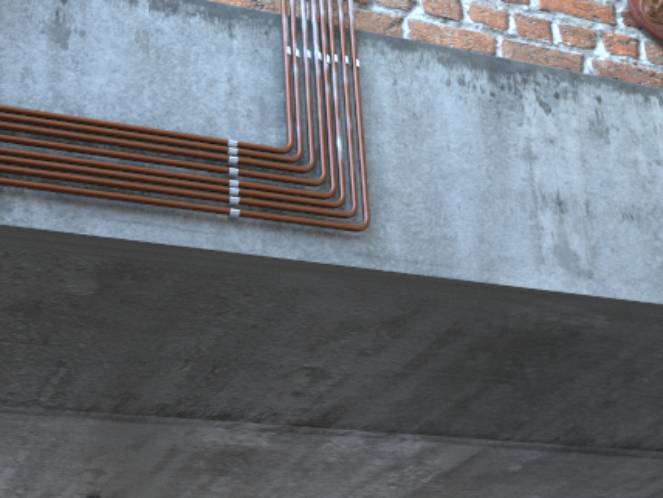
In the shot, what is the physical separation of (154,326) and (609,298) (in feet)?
3.70

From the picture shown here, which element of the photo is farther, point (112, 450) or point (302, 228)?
point (112, 450)

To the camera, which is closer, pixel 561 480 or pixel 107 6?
pixel 107 6

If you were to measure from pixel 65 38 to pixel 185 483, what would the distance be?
11.5 feet

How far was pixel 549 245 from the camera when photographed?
11.1 ft

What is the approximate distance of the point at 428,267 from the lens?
10.6 feet

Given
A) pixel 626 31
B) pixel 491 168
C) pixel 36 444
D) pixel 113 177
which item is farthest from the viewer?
pixel 36 444

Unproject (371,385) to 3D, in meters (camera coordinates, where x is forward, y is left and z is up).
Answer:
(3.86, -0.11, -0.38)

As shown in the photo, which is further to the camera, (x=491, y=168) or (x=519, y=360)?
(x=519, y=360)

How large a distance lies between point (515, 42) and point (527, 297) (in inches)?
32.0

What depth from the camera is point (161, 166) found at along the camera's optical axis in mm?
3060

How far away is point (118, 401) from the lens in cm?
385

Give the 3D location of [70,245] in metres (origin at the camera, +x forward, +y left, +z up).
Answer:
(2.96, 0.56, 0.01)

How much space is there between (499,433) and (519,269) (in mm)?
1143

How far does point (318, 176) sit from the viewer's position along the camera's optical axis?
3212mm

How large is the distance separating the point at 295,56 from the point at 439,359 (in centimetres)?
94

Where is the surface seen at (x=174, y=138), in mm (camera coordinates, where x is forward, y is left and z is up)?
(3103, 353, 248)

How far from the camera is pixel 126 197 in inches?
116

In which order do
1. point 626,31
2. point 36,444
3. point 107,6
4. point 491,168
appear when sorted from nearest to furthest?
point 107,6
point 491,168
point 626,31
point 36,444

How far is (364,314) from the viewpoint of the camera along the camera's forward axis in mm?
3395

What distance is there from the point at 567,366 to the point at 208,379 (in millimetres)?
996

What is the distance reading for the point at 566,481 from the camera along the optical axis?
6638 mm

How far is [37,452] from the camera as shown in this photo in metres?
5.73
